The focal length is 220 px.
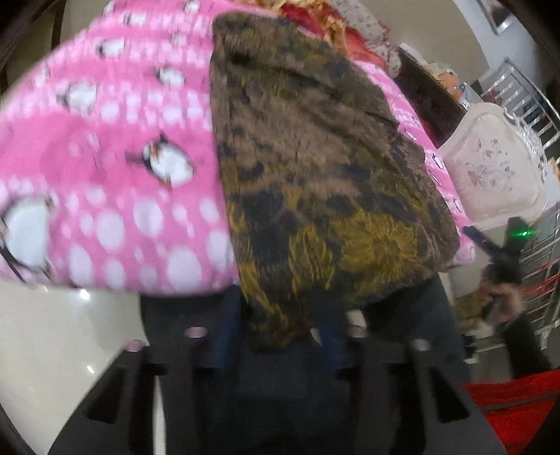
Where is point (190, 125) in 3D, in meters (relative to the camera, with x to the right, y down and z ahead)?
(-0.073, -0.093, 0.156)

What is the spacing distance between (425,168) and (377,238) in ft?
1.107

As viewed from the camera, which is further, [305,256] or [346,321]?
[305,256]

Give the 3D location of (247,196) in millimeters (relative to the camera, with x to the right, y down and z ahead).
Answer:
(-20, -26, 144)

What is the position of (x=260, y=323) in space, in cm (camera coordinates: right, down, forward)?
(-0.9, 4.8, 11.0)

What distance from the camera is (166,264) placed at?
3.94 inches

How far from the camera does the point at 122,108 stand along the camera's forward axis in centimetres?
12.8

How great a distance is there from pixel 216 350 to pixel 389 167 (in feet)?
0.987

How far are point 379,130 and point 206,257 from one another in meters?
0.362

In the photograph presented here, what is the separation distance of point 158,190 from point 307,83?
28.7 cm

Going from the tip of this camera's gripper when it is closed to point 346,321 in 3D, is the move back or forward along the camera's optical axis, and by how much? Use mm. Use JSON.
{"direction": "back", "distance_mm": 45}

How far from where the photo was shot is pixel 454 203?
424mm

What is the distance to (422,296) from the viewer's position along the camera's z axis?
270mm

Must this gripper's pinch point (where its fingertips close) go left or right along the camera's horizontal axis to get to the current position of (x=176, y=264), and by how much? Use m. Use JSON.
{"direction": "left", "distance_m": 0.051}

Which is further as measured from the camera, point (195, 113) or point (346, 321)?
point (195, 113)

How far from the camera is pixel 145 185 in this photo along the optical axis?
11.4 cm

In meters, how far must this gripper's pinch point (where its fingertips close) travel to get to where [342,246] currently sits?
0.059

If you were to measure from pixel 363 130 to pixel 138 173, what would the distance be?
1.013 feet

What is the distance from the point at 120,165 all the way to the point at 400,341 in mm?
386

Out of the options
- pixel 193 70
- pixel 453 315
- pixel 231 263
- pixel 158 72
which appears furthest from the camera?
pixel 453 315

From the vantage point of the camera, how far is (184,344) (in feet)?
0.216

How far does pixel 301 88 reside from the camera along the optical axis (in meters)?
0.257

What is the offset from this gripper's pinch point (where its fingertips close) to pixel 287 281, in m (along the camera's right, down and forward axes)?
(0.007, -0.008, -0.008)

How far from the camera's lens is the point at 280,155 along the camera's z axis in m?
0.181

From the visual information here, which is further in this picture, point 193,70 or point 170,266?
point 193,70

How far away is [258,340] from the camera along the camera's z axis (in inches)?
4.29

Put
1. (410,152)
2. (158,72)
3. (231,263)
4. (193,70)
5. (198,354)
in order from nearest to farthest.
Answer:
(198,354), (231,263), (158,72), (193,70), (410,152)
